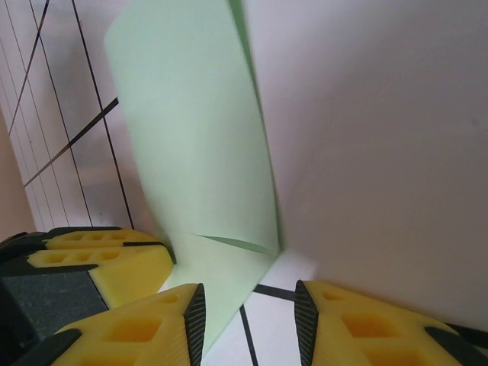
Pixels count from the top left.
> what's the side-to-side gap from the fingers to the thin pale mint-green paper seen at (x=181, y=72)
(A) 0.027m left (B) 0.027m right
(A)
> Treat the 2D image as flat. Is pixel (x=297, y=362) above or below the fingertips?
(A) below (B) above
(A)
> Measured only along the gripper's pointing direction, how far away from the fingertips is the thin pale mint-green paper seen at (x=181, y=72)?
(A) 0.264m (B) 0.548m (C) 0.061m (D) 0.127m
(C)
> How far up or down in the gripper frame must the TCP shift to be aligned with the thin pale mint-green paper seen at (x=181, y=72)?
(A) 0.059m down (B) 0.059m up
(B)
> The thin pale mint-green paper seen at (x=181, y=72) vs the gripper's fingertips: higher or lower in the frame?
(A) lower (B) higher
(B)
